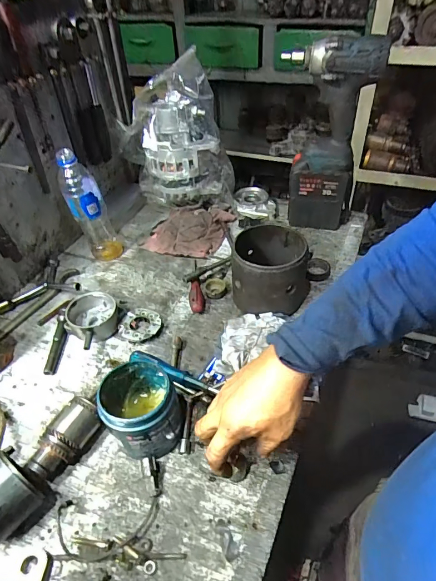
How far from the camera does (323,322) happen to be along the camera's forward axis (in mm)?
368

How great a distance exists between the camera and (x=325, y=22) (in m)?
1.26

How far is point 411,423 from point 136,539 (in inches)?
51.22

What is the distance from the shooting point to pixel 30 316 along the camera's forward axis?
677mm

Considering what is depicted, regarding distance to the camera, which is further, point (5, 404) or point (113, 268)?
point (113, 268)

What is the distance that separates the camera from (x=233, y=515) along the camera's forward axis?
1.358ft

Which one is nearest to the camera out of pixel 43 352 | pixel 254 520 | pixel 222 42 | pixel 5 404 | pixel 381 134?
pixel 254 520

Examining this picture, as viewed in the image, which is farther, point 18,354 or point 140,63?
point 140,63

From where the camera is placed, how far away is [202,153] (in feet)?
2.65

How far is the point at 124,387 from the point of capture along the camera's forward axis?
0.49 metres

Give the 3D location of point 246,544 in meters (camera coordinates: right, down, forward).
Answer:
(0.032, 0.284, 0.391)

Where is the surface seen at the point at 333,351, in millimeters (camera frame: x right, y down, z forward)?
(113, 61, 359)

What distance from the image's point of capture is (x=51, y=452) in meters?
0.44

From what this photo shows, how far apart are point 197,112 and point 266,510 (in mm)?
719

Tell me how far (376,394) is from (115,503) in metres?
1.26

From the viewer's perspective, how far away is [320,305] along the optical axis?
1.259 feet

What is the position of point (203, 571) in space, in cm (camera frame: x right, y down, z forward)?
(-1.5, 30.3, 37.5)

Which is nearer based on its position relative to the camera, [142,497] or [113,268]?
[142,497]

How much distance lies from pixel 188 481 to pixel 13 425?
0.27 meters

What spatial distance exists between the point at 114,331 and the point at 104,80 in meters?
0.51

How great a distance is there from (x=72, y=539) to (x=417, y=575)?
0.36 meters

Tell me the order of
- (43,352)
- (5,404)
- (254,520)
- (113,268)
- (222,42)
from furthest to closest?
(222,42) > (113,268) > (43,352) > (5,404) > (254,520)

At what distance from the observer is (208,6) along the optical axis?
1.56 meters
